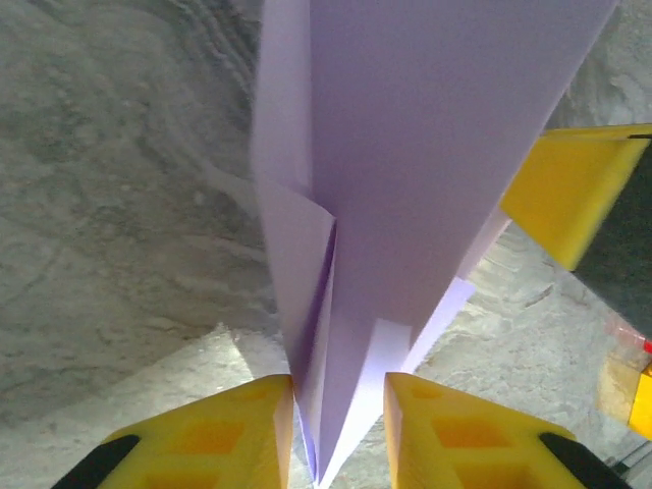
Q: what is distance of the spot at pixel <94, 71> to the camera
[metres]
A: 0.071
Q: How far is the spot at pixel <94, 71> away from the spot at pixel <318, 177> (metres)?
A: 0.049
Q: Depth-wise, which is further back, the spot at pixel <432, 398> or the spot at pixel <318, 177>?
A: spot at pixel <318, 177>
